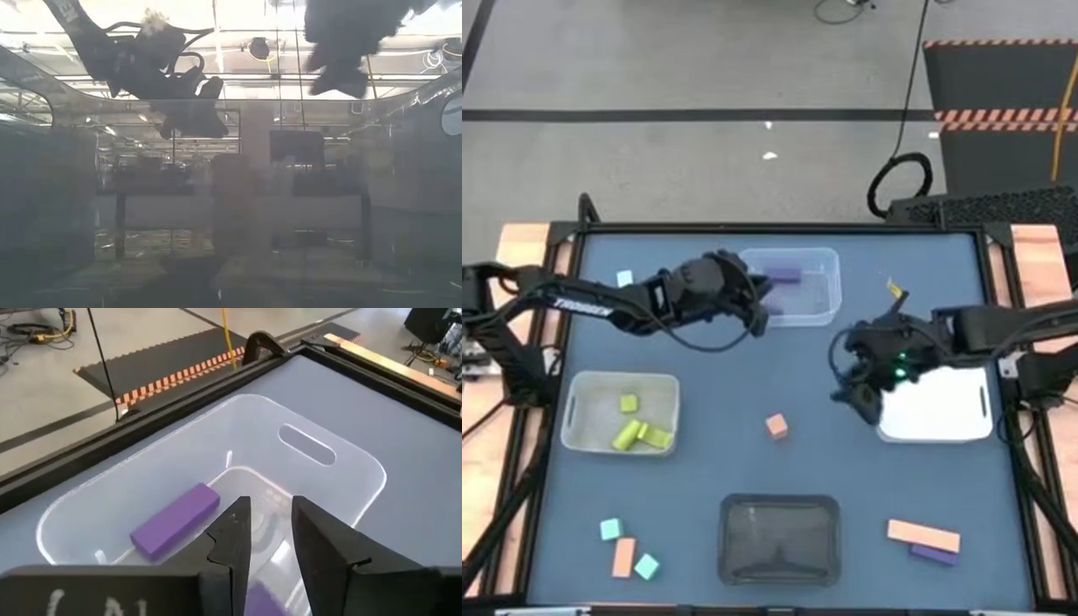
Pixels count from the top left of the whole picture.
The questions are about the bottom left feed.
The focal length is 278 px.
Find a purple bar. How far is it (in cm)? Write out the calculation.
Position in the image: (175, 520)
Edges: (140, 550), (213, 490)
Apparent size = √((213 − 140)² + (550 − 490)²) = 94 px
Real size ≈ 7.4 cm
Depth = focal length × real size / apparent size = 278 × 7.4 / 94 = 21.9 cm
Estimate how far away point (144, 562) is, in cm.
20.5
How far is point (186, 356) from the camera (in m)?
2.14
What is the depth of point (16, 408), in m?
1.48
